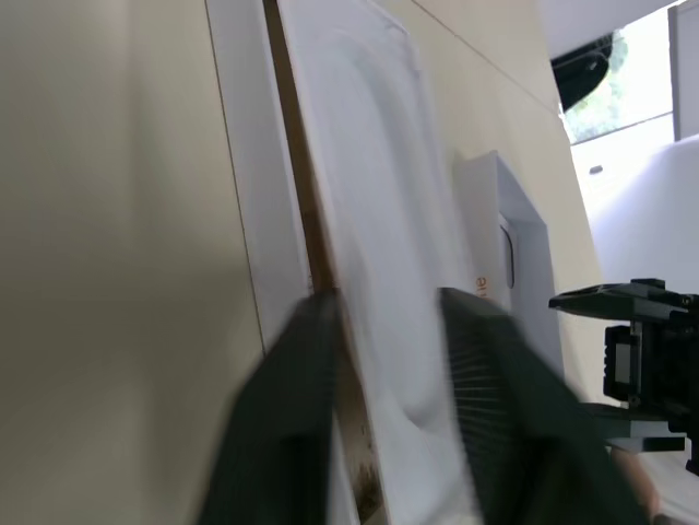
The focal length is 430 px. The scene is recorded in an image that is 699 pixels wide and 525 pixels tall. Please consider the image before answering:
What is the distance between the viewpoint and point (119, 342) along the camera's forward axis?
0.303 feet

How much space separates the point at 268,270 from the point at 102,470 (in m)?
0.058

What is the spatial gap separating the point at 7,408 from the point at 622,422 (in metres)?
0.229

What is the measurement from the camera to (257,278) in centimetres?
12.0

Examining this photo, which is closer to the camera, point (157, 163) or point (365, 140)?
point (157, 163)

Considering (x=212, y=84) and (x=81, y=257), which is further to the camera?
(x=212, y=84)

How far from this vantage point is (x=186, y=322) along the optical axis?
105 mm

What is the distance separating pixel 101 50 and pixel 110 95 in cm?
1.1

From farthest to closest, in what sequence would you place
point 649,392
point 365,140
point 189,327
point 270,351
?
point 649,392, point 365,140, point 189,327, point 270,351

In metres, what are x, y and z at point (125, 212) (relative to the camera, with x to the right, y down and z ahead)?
(-0.052, -0.012, 0.099)

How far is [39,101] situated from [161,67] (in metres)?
0.034

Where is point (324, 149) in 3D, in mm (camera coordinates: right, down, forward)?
(-7, -32, 119)

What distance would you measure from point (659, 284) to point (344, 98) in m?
0.181

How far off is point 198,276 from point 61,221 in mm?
32

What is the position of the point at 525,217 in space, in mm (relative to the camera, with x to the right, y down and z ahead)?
(137, -37, 337)

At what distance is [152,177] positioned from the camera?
0.347ft

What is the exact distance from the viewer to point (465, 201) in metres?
0.257

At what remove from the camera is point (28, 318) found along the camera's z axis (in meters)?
0.081

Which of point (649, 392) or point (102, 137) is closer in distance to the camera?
point (102, 137)

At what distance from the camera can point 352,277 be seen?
117 millimetres

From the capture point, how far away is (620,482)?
5.6 centimetres

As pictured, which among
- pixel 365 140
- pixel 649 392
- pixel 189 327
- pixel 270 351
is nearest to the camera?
pixel 270 351

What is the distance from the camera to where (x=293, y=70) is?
11.5 cm
